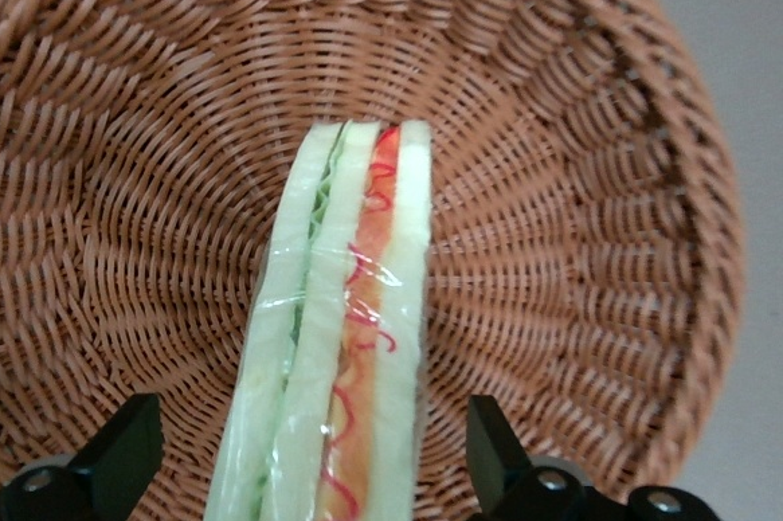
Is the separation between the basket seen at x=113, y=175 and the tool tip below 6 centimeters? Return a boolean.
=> False
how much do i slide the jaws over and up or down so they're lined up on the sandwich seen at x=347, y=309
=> 0.9 centimeters to the right, 3.3 centimeters up
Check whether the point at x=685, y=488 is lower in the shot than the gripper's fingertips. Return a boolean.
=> True
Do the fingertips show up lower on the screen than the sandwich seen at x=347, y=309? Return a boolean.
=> True
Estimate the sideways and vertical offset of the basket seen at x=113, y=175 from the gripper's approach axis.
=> 9.1 centimeters to the left, 6.7 centimeters up
